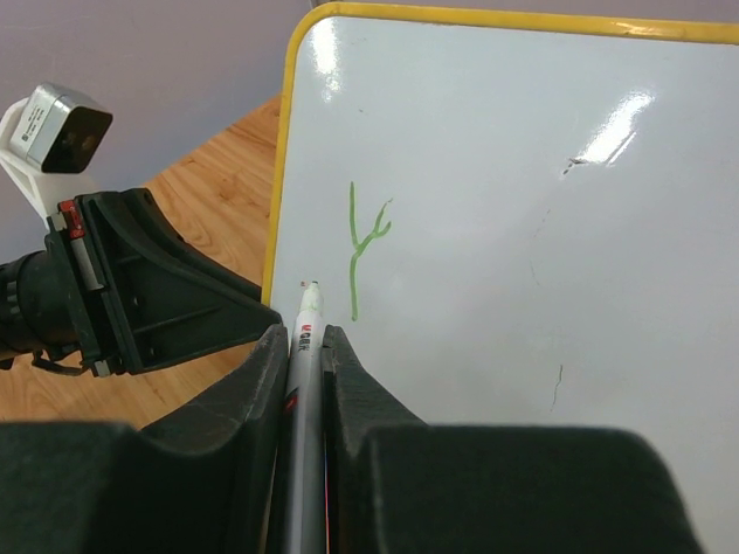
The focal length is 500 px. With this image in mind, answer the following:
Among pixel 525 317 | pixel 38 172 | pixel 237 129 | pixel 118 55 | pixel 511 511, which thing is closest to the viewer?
pixel 511 511

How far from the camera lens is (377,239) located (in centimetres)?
24.3

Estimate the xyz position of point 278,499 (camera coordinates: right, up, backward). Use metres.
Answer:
(-0.017, -0.042, -0.093)

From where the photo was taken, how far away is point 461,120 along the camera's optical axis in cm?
21.3

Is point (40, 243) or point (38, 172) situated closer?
point (38, 172)

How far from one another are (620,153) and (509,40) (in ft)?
0.199

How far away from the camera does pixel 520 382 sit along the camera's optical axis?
0.771 ft

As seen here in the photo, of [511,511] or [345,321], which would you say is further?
[345,321]

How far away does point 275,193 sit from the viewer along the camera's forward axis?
0.259 m

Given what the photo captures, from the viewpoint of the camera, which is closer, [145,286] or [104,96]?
[145,286]

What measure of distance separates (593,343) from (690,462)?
6.4cm

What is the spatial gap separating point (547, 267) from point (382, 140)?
0.295 ft

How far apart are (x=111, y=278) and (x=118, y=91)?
1.301ft

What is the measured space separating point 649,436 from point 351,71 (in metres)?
0.206

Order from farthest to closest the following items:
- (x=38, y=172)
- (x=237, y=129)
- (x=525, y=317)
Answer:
(x=237, y=129)
(x=38, y=172)
(x=525, y=317)

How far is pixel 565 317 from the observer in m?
0.219

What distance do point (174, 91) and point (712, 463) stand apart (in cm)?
61.8

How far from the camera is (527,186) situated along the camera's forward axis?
20.9 centimetres

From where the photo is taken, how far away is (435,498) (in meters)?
0.033

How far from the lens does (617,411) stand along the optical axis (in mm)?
225

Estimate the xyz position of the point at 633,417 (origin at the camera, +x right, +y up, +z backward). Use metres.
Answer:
(0.112, -0.060, -0.224)

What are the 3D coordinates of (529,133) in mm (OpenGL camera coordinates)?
(63, 57, -204)

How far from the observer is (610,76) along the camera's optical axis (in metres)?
0.188
